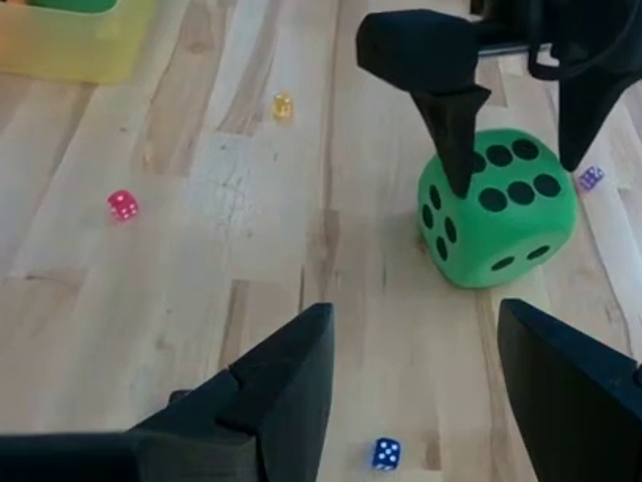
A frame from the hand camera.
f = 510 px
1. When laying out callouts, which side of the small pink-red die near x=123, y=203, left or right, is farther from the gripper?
left
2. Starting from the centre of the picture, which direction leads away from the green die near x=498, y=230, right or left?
left
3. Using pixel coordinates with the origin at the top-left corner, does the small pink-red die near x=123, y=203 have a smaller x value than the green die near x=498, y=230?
yes
